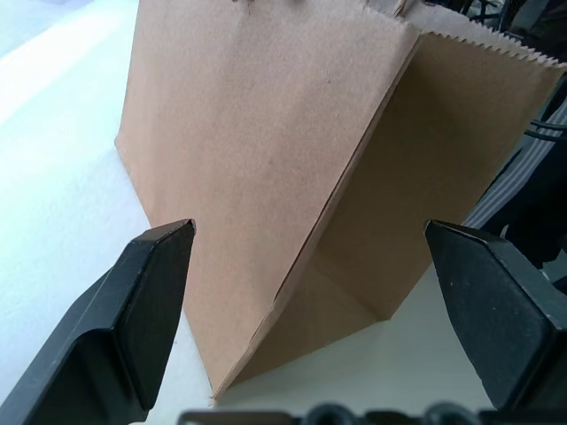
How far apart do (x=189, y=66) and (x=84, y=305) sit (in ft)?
0.390

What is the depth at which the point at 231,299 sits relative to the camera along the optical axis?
5.03 inches

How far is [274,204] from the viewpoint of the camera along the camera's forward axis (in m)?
0.104

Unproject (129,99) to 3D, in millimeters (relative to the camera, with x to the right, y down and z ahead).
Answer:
(-101, -74, 228)

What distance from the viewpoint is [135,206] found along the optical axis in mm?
216

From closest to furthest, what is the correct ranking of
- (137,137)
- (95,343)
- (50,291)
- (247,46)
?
(95,343)
(247,46)
(50,291)
(137,137)

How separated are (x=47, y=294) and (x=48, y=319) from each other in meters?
0.013

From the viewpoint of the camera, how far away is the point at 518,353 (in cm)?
6.4

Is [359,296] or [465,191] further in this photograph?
[359,296]

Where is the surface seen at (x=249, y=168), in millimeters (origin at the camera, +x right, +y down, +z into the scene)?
(-11, -14, 117)

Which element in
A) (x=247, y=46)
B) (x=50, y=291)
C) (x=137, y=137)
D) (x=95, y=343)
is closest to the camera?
(x=95, y=343)

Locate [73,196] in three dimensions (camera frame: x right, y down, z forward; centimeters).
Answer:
(-12.7, -0.9, 20.9)

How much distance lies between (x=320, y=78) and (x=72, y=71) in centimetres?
33.2

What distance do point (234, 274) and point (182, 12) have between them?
0.398 ft

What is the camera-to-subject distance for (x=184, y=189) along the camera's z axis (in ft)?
0.512

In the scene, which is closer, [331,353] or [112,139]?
[331,353]

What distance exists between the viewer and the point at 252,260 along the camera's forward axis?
0.114 m

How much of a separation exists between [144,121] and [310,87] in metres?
0.143

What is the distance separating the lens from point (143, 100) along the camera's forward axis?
0.205 m

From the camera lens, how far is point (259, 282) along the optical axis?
0.110 m

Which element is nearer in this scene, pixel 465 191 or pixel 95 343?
pixel 95 343

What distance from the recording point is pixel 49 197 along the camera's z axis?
7.99 inches

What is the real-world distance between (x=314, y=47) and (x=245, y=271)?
7.3cm
